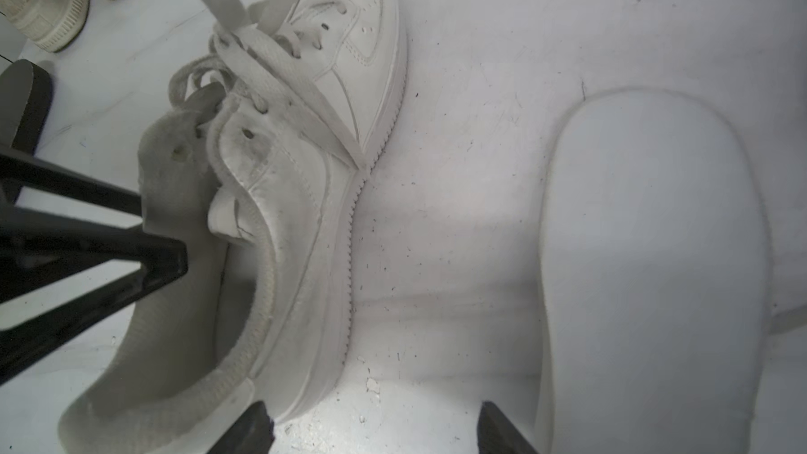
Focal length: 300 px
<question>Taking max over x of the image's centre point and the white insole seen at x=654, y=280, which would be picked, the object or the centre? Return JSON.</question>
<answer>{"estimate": "the object"}</answer>
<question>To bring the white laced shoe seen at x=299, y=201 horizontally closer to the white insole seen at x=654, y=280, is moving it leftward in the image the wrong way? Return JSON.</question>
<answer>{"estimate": "yes"}</answer>
